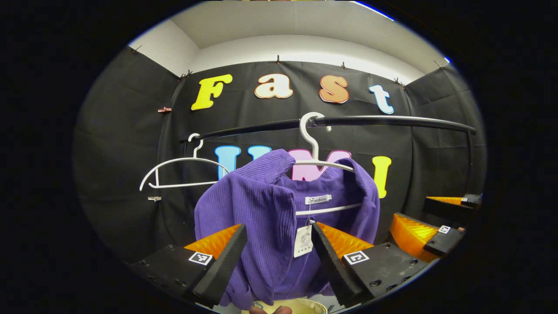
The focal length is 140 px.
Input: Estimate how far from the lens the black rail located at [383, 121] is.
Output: Looks like 5.9 inches.
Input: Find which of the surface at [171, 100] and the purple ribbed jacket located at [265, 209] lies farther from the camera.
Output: The surface at [171, 100].
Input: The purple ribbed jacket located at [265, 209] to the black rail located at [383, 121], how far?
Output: I'd say 8.7 inches.
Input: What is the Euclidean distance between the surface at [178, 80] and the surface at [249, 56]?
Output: They're about 26.0 inches apart.
